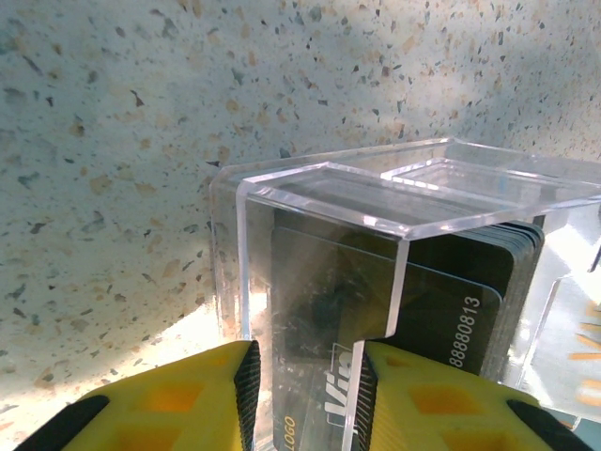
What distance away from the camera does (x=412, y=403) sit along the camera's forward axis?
6.2cm

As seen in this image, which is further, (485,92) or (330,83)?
(485,92)

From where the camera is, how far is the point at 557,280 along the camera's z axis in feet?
0.381

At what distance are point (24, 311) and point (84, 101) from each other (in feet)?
0.148

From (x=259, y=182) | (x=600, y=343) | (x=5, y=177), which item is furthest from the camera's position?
(x=600, y=343)

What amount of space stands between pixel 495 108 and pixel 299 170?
97 millimetres

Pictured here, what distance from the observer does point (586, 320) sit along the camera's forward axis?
0.119 meters

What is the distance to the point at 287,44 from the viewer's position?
0.088 m

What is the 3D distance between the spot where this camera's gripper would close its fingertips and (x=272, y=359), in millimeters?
10

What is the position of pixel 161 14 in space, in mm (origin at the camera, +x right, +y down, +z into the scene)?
(-27, -41, 71)

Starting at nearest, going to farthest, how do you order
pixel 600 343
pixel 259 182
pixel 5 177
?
pixel 5 177, pixel 259 182, pixel 600 343

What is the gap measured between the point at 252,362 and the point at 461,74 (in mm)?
117

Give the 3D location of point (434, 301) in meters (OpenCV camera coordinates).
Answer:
(0.027, 0.015, 0.074)

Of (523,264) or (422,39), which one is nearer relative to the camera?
(523,264)

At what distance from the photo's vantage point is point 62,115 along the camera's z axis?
68mm

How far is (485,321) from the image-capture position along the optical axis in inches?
2.74

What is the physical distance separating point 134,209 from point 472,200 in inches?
2.93

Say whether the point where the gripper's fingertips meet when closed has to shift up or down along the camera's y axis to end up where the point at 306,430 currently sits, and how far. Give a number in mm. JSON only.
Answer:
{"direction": "down", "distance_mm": 21}

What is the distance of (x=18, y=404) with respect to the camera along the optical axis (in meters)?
0.082

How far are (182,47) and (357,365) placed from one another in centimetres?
7.6

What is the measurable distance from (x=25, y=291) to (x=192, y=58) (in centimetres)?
5.9

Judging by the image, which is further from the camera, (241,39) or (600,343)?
(600,343)

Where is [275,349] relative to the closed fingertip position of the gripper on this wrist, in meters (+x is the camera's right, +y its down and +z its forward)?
(-0.008, -0.002, 0.002)

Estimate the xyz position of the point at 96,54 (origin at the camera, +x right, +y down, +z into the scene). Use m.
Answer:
(-0.038, -0.032, 0.067)

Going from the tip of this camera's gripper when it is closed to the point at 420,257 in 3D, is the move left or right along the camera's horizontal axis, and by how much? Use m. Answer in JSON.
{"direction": "right", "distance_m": 0.024}

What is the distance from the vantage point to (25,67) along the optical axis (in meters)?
0.062

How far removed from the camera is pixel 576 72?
0.574 feet
